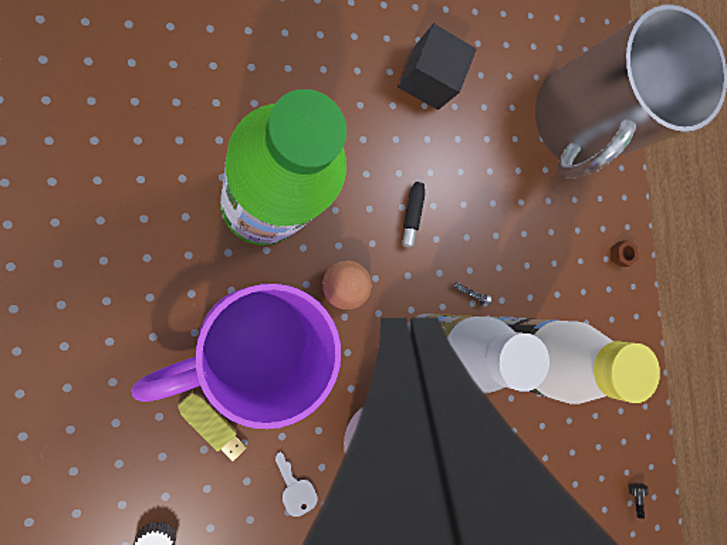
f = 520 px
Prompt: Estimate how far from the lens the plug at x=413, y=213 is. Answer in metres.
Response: I'd say 0.382 metres.

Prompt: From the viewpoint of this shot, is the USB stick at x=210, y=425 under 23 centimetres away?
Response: no

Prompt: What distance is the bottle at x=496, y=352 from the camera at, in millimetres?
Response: Looks like 274 millimetres.

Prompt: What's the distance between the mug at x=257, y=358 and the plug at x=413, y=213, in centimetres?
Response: About 15.1 centimetres, straight-line.

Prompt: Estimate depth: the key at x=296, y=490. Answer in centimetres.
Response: That's 35.7 centimetres.

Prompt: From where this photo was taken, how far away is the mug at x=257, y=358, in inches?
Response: About 13.9 inches.

